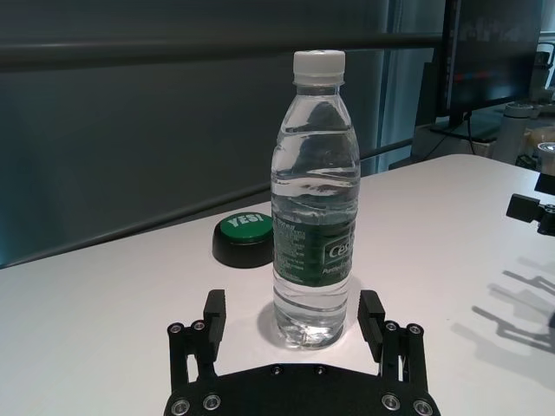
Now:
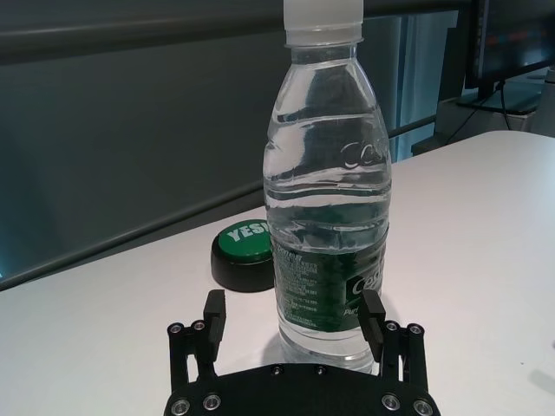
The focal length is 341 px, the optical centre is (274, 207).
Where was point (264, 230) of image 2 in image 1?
[258, 219]
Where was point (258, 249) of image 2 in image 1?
[253, 233]
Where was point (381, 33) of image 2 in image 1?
[366, 62]
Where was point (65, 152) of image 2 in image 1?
[73, 151]
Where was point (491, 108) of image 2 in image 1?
[459, 135]
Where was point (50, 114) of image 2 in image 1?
[63, 116]
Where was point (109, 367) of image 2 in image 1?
[132, 316]
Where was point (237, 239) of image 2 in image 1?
[236, 225]
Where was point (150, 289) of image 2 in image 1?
[161, 264]
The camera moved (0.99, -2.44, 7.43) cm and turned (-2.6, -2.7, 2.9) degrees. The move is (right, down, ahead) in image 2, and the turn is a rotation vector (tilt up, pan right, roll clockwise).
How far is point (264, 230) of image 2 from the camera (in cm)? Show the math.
In image 1: (258, 219)
Lens distortion: small
Without the rotation = (258, 219) rotated by (2.6, 2.7, -2.9) degrees = (274, 204)
Disparity in y = 204 - 230 = -26 px
Pixels from centre = 204 - 207 = -3 px
Depth = (focal length * move down - pixels from centre * move ahead) / disparity = (341 * (-2.44) - (-3) * 7.43) / (-26) = (-832.04 - (-22.29)) / (-26) = -809.75 / (-26) = 31.1 cm
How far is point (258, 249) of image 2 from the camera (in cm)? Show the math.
In image 1: (253, 233)
Lens distortion: small
Without the rotation = (253, 233) rotated by (2.6, 2.7, -2.9) degrees = (270, 218)
Disparity in y = 218 - 249 = -31 px
Pixels from centre = 218 - 207 = 11 px
Depth = (focal length * move down - pixels from centre * move ahead) / disparity = (341 * (-2.44) - 11 * 7.43) / (-31) = (-832.04 - 81.73) / (-31) = -913.77 / (-31) = 29.5 cm
